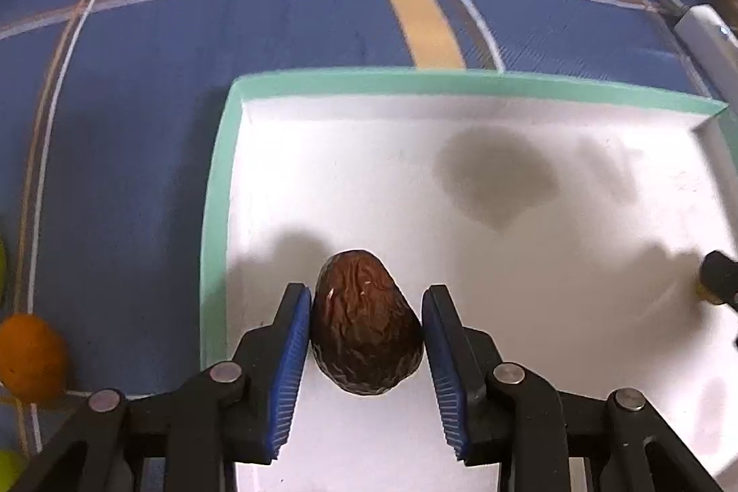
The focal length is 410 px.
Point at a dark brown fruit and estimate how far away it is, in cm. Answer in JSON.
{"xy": [365, 337], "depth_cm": 10.6}
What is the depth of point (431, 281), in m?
0.154
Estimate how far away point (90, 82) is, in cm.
18.3
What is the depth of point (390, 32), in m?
0.204
